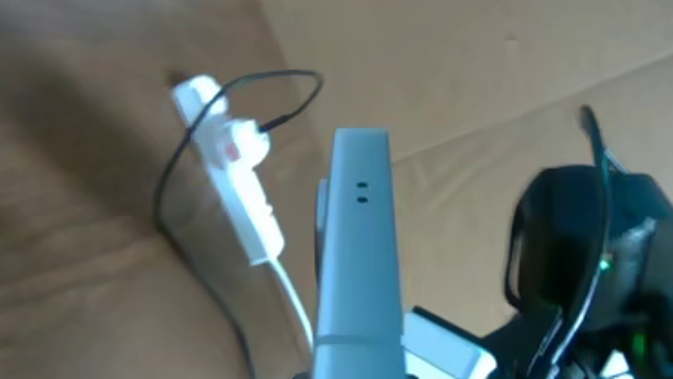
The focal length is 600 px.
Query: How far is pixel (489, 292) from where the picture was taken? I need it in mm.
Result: Approximately 1046 millimeters
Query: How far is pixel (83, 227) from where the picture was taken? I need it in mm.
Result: Approximately 431 millimeters
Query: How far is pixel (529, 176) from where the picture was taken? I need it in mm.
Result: Approximately 989 millimeters
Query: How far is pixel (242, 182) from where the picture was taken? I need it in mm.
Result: Approximately 645 millimeters
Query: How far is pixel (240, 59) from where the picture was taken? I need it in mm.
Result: Approximately 857 millimeters
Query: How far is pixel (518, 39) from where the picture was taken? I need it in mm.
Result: Approximately 949 millimeters
